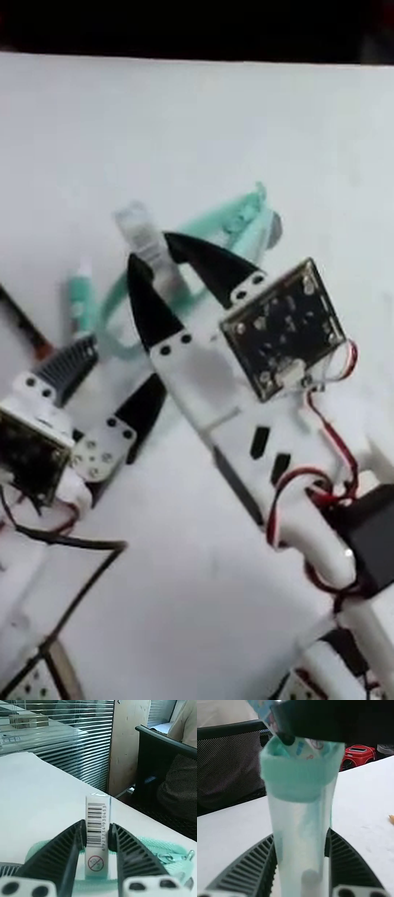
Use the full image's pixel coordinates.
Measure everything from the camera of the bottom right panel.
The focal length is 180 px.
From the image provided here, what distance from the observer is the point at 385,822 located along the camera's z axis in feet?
1.25

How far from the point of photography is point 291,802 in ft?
0.33

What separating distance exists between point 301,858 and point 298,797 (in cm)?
4.3

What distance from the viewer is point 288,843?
11.3 centimetres

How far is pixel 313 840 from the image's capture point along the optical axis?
11.3 centimetres

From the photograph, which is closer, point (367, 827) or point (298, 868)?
point (298, 868)

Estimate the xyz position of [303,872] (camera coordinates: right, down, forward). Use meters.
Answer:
(0.005, 0.049, 0.124)

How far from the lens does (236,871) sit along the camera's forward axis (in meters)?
0.09

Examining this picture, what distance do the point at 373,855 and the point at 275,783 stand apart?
28.2cm

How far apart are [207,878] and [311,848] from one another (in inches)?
10.05

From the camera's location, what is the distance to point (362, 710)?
6.3 centimetres

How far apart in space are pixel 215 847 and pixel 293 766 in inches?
13.04

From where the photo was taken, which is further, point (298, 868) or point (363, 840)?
point (363, 840)

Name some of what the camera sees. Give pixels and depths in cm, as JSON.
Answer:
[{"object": "teal pouch", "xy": [301, 778], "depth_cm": 9.2}]

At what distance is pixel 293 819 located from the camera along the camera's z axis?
0.10 metres

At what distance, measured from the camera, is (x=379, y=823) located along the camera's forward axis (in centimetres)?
38.1

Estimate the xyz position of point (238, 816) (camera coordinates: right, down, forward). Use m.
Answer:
(-0.135, 0.042, 0.439)

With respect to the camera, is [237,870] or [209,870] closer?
[237,870]
